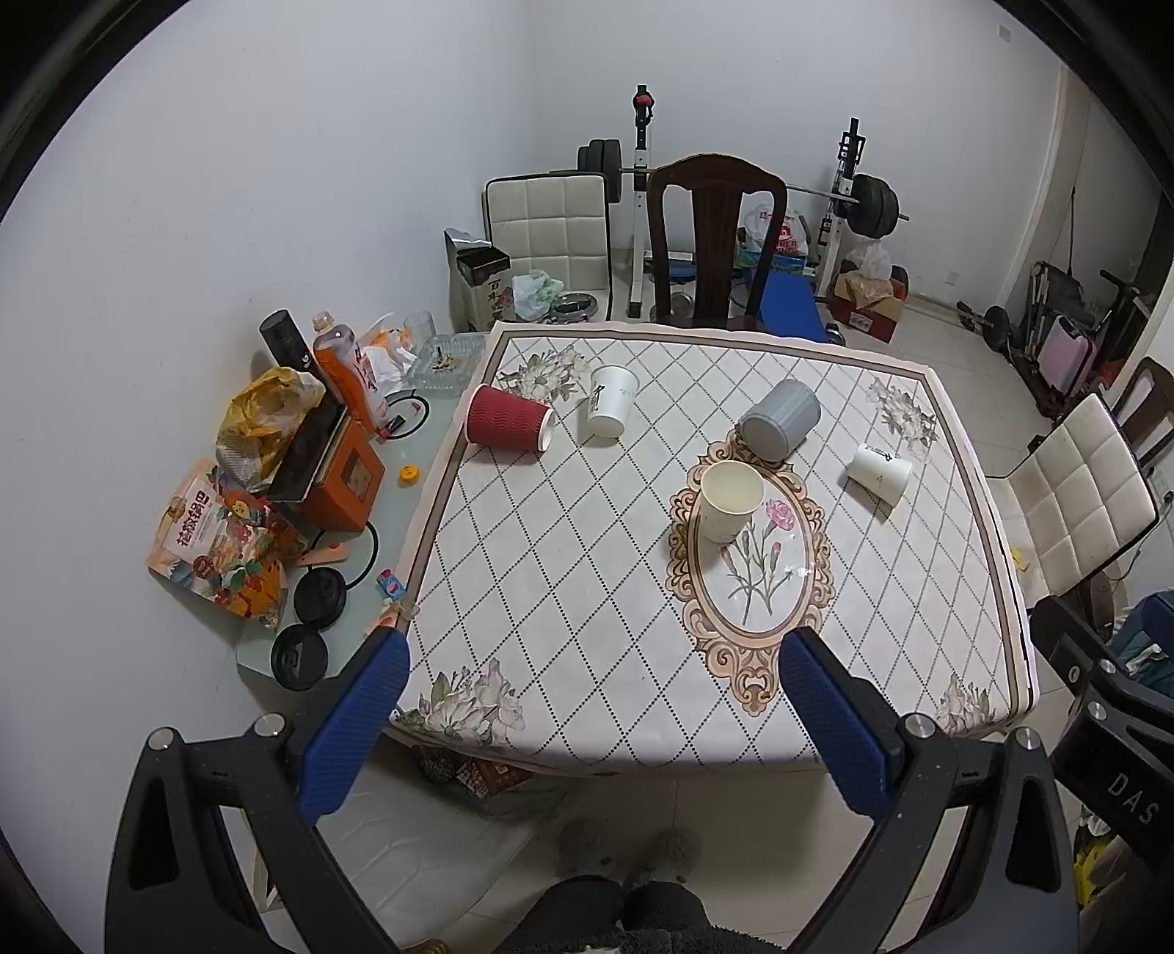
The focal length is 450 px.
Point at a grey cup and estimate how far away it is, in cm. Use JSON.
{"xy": [780, 420], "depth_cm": 55.3}
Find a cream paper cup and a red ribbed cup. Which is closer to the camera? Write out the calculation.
Cream paper cup: at (728, 501), depth ≈ 48.4 cm
Red ribbed cup: at (508, 428), depth ≈ 59.6 cm
Comparison: 48.4 < 59.6
Closer to the camera: cream paper cup
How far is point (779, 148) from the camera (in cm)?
162.6
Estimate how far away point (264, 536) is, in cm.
48.4
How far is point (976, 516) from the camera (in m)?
0.531
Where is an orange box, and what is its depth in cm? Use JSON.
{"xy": [330, 478], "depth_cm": 50.1}
